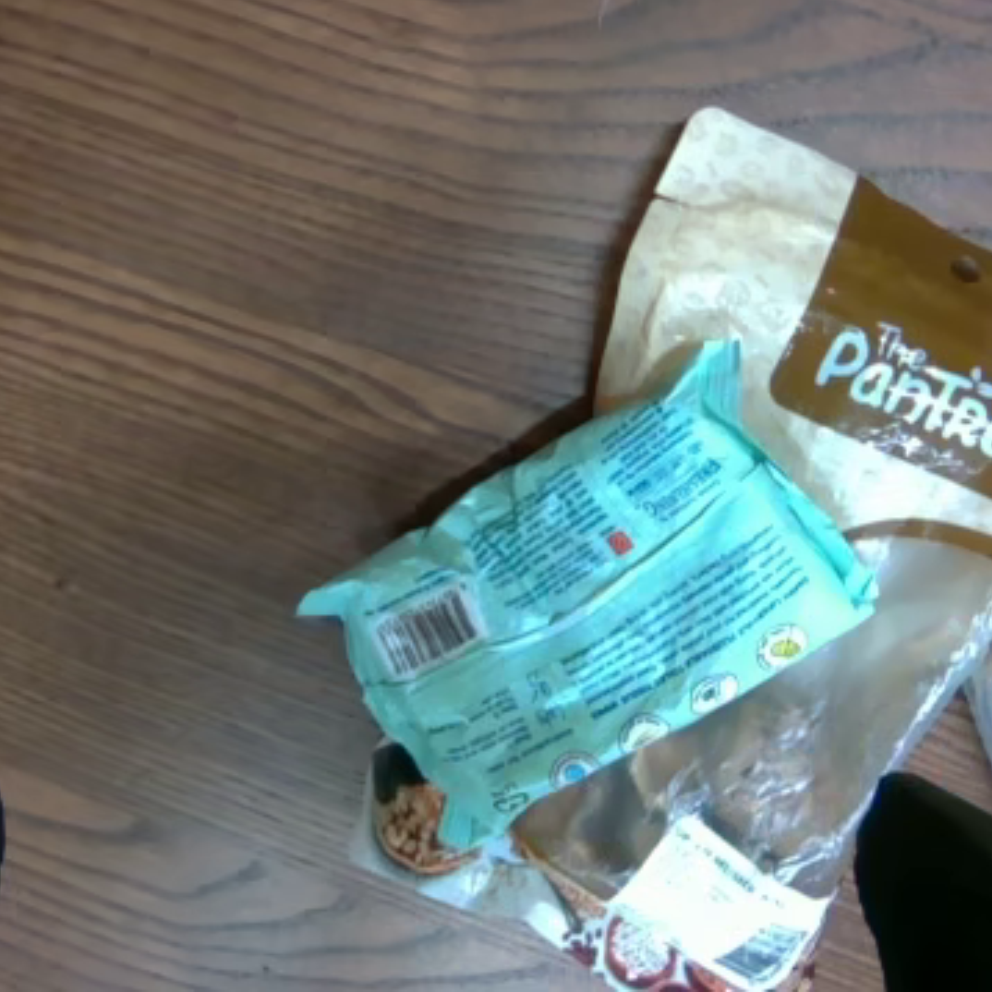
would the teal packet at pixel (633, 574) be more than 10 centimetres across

no

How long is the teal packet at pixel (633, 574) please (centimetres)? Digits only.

11.5

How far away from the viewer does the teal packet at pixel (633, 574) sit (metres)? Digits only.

0.214

